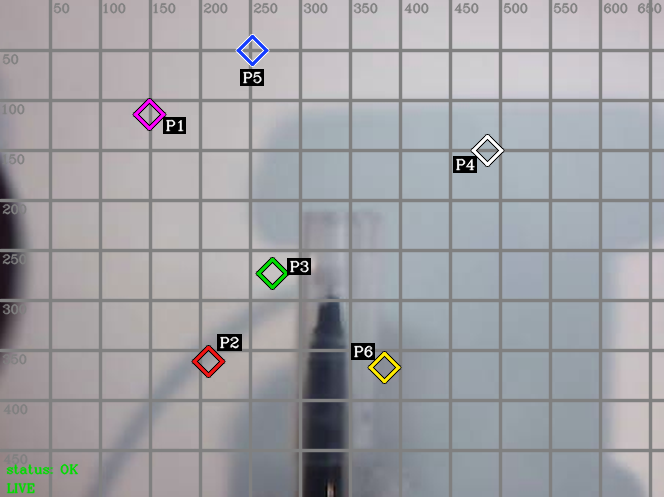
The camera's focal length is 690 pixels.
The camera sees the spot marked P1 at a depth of 15cm.
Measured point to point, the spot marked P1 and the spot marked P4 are 7cm apart.
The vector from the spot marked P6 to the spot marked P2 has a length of 4cm.
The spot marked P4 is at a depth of 13cm.
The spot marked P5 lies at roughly 14cm from the camera.
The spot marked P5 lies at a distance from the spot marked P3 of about 5cm.
